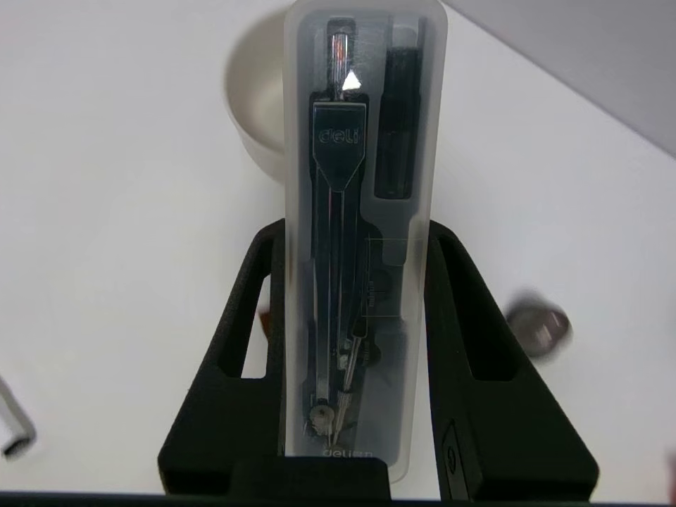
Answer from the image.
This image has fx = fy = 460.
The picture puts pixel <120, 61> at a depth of 36 cm.
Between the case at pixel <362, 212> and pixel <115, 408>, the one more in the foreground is the case at pixel <362, 212>.
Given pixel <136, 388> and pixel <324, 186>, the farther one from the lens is pixel <136, 388>.
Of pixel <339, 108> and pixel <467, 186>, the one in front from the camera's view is pixel <339, 108>.
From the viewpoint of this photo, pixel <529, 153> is 35 cm away.
